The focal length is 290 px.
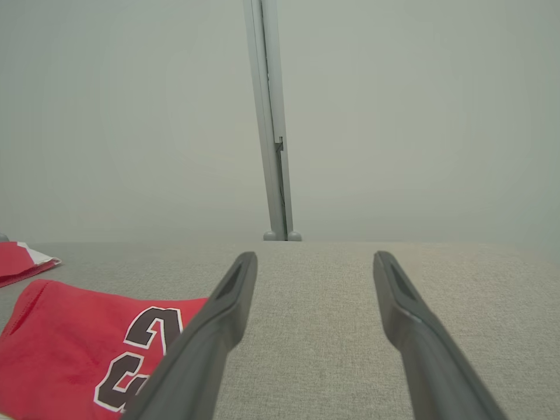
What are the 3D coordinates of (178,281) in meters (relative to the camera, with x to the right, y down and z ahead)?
(-0.133, 0.095, 0.388)

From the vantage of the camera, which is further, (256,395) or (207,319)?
(256,395)

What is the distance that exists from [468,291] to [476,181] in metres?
0.481

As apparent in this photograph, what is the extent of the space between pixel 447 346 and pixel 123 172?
3.169 ft

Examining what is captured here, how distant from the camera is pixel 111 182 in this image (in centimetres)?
90.2

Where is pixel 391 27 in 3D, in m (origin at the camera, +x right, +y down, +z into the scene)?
(0.239, -0.393, 0.619)

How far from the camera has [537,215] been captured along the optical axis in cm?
66.8

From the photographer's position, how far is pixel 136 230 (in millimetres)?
947

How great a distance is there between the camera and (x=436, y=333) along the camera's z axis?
0.218 feet

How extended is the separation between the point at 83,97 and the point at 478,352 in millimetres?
1011

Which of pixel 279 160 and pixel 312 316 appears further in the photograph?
pixel 279 160

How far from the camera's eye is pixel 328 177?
29.90 inches

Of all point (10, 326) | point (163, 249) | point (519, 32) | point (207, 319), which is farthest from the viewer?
point (519, 32)

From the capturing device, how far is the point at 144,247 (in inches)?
20.65

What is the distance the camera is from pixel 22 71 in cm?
83.3

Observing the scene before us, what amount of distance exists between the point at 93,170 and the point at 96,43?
33.5cm

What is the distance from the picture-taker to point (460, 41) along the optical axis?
595 mm

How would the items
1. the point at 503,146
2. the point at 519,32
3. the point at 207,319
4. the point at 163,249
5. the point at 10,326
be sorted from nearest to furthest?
the point at 207,319
the point at 10,326
the point at 163,249
the point at 519,32
the point at 503,146

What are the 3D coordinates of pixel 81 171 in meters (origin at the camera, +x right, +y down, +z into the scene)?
(-0.584, -0.112, 0.909)

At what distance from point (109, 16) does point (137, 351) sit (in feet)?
2.670

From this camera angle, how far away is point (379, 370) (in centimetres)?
22.7

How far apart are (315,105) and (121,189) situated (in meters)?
0.620

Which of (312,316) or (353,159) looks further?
(353,159)
